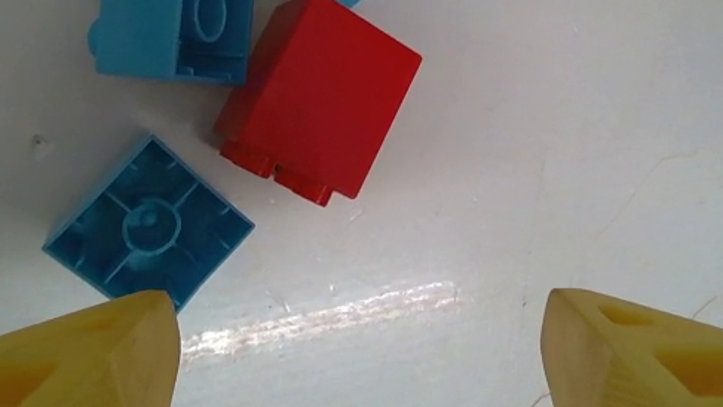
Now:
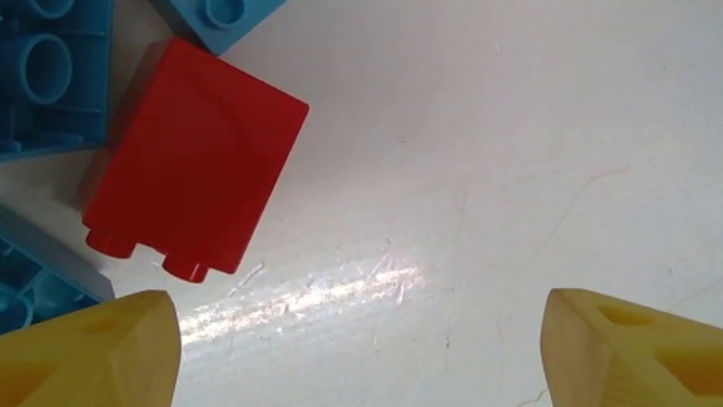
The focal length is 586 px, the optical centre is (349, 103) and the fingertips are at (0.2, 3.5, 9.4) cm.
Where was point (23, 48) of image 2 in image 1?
out of view
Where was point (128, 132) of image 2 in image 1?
[276, 67]
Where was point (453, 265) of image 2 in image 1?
[531, 228]
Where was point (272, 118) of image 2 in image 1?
[391, 64]
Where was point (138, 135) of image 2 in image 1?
[284, 70]
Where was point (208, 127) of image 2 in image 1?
[340, 67]
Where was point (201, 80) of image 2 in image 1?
[336, 26]
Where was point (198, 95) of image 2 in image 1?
[333, 39]
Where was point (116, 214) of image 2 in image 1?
[262, 136]
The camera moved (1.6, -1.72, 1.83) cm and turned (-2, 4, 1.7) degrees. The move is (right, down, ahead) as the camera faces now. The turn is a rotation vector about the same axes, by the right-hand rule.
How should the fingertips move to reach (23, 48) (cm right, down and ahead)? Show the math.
In image 1: out of view, so can't triangulate
Estimated depth ~ 10.1 cm
Right of the camera = (x - centre x) * depth / focal length = (23 - 349) * 10.1 / 586 = -5.6 cm
Down from the camera = (y - centre y) * depth / focal length = (48 - 103) * 10.1 / 586 = -0.9 cm
From the fingertips = (right, down, depth) - fingertips = (-5.6, -0.9, 10.1) - (0.2, 3.5, 9.4) = (-5.8, -4.4, 0.7) cm
If I closed now, would that point be between the fingertips? no
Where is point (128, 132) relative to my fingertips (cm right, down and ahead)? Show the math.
In image 1: (276, 67)
Lens distortion: small
Without the rotation = (276, 67) rotated by (2, -4, -1.7) degrees = (232, 49)
Parallax in x = 232 - 128 = 104 px
Pixels from centre = 232 - 349 = -117 px
Depth = (focal length * move right - pixels from centre * move ahead) / parallax = (586 * 1.6 - (-117) * 1.83) / 104 = (937.6 - (-214.11)) / 104 = 1151.71 / 104 = 11.1 cm
Right of the camera = (x - centre x) * depth / focal length = (128 - 349) * 11.1 / 586 = -4.2 cm
Down from the camera = (y - centre y) * depth / focal length = (132 - 103) * 11.1 / 586 = 0.5 cm
From the fingertips = (right, down, depth) - fingertips = (-4.2, 0.5, 11.1) - (0.2, 3.5, 9.4) = (-4.4, -3.0, 1.7) cm
If I closed now, would that point be between the fingertips? no
